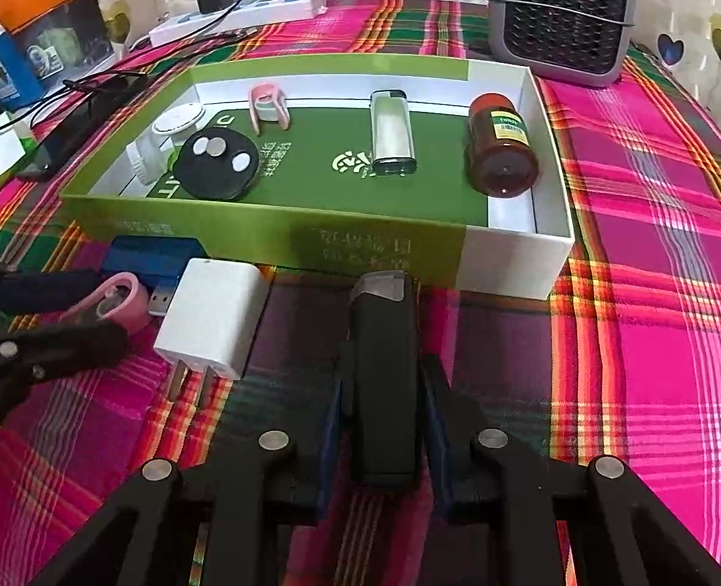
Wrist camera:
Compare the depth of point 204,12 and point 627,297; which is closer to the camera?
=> Point 627,297
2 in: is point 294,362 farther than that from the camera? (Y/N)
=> Y
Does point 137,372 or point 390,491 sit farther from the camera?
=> Point 137,372
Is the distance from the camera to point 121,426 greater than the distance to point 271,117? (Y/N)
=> N
